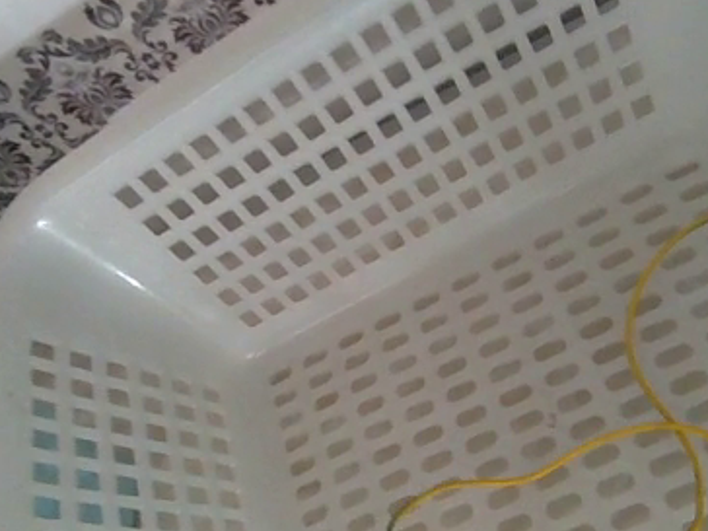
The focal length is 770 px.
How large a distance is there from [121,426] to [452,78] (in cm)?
15.1

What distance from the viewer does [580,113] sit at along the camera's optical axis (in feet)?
0.84

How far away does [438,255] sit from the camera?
0.937 feet

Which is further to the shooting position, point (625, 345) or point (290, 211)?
point (290, 211)

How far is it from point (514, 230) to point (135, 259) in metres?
0.13

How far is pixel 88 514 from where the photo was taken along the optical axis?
0.21 metres

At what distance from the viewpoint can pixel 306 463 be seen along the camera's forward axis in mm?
272

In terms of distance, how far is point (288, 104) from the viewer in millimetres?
237

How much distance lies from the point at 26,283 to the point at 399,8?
14.2 cm

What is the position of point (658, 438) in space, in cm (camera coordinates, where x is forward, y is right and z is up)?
(22.3, 8.8, -5.0)

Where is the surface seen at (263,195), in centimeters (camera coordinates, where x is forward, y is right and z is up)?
(25.7, -3.1, 2.3)

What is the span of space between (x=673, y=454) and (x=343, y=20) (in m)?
0.15

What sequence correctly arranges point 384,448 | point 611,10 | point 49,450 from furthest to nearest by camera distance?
1. point 384,448
2. point 611,10
3. point 49,450

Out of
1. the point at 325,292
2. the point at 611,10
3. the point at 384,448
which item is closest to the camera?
the point at 611,10

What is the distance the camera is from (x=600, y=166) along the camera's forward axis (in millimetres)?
271

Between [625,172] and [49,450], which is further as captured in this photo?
[625,172]

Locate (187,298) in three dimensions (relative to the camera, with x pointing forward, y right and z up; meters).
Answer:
(0.272, -0.060, -0.012)

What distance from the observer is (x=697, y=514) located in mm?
209

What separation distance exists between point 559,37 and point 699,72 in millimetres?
48

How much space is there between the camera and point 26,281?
9.38 inches

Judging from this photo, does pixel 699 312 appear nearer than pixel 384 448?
Yes

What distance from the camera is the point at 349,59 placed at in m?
0.23

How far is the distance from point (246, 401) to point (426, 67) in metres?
0.14
